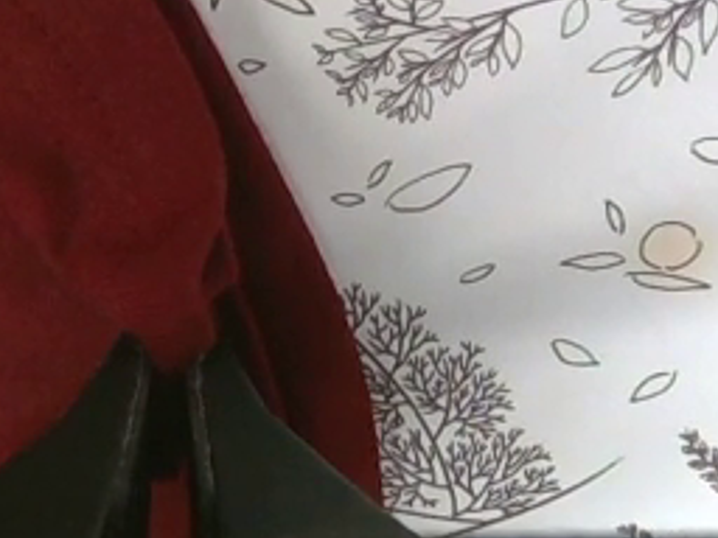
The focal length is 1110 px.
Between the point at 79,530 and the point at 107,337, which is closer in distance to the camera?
the point at 79,530

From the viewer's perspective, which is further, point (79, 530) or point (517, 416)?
point (517, 416)

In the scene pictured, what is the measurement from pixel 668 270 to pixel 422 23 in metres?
0.047

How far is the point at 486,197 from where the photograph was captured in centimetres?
14.4

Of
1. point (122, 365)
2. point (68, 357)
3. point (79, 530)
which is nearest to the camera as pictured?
point (79, 530)

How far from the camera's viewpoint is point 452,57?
0.444ft

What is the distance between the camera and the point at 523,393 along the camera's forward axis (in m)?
0.159

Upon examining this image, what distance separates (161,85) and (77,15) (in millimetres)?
13

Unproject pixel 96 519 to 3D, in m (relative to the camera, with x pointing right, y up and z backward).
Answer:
(-0.020, -0.019, -0.082)

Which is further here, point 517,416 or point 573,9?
point 517,416

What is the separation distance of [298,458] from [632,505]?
8.5 cm

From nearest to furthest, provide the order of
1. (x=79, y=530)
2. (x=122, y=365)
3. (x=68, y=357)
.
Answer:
(x=79, y=530) < (x=122, y=365) < (x=68, y=357)

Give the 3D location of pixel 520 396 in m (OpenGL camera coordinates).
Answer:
(0.022, -0.017, -0.159)

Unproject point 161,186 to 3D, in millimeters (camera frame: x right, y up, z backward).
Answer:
(-23, 10, -128)

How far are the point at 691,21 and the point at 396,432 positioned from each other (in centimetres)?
6.8

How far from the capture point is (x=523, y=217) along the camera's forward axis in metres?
0.146

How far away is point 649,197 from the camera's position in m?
0.146

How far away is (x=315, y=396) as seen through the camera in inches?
5.94

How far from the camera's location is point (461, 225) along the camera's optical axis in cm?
14.6

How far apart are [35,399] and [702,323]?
9.0 cm

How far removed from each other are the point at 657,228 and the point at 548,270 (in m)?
0.014

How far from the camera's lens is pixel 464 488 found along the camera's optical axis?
0.545 ft

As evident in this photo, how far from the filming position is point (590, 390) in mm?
159
